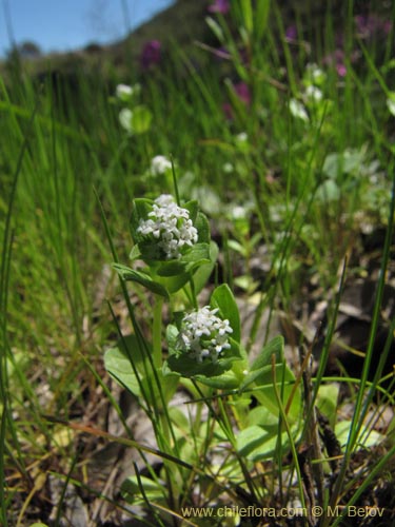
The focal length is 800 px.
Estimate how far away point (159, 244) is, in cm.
20.4
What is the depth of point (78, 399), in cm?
29.3
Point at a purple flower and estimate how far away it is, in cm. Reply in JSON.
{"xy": [240, 95], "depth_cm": 52.4}
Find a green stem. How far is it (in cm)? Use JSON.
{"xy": [157, 332], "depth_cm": 23.0}
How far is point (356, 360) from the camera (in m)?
0.30
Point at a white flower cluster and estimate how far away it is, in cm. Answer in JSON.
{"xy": [169, 227], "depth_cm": 20.2}
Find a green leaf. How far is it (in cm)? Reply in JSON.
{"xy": [196, 367], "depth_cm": 20.3}
